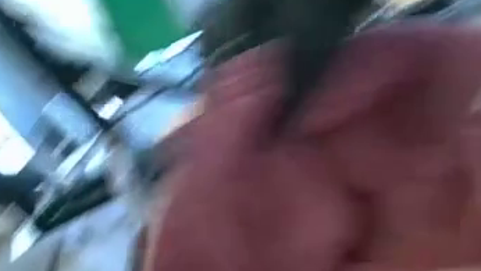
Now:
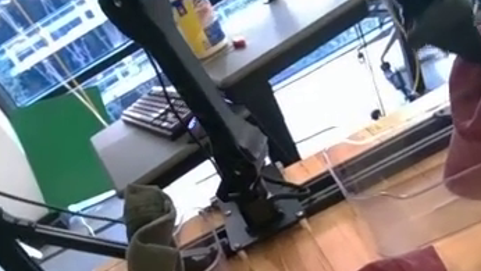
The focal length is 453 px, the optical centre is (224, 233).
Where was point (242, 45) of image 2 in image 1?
out of view
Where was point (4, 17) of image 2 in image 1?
out of view
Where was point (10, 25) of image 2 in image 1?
out of view
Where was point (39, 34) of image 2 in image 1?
out of view
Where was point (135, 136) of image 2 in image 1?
out of view
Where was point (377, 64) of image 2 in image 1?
out of view
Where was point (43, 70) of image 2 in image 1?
out of view
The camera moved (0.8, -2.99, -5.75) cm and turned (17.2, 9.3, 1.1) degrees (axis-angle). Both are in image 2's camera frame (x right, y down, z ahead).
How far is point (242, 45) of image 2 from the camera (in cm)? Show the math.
Match in image 1: out of view, so can't triangulate
Depth by eye ~ 115.0 cm
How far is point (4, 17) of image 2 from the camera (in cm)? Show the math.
Match in image 1: out of view, so can't triangulate
Depth by eye ~ 328.5 cm
